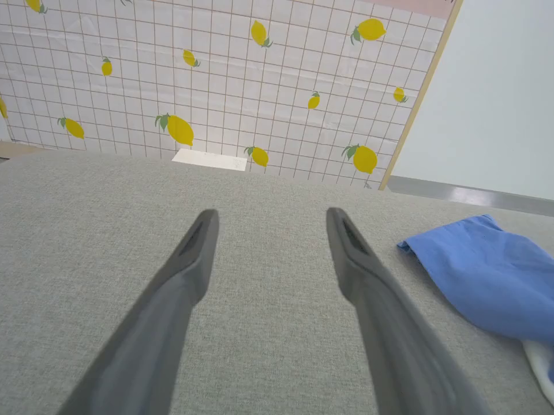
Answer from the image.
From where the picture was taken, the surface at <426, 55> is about 29.6 inches away.
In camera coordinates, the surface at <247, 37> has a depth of 28.3 inches.
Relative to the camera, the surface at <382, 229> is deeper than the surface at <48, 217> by 2.7 inches.
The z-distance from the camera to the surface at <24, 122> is 32.8 inches.
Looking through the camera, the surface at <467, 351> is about 8.4 inches away.
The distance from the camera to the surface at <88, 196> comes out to 11.5 inches.
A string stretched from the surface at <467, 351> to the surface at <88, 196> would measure 14.7 inches.
